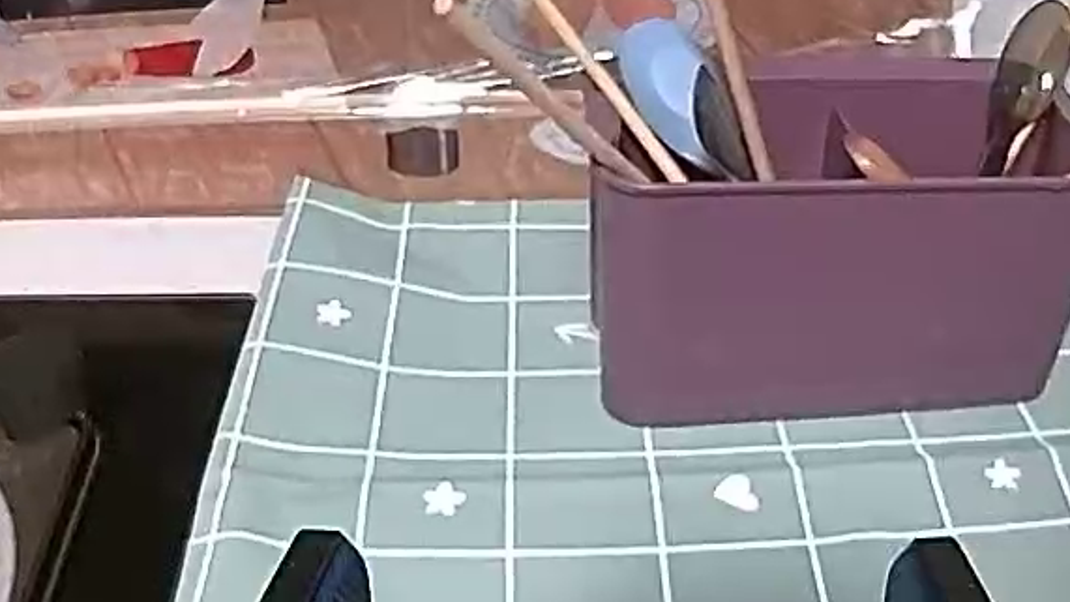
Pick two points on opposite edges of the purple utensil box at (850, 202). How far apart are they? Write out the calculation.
Physical span ≈ 14.0 cm
Edges: (840, 48), (864, 413)
Span in the image = sqrt((864 - 840)^2 + (413 - 48)^2) = 366 px
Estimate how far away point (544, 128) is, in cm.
52.5
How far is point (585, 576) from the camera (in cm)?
36.0
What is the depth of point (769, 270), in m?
0.387
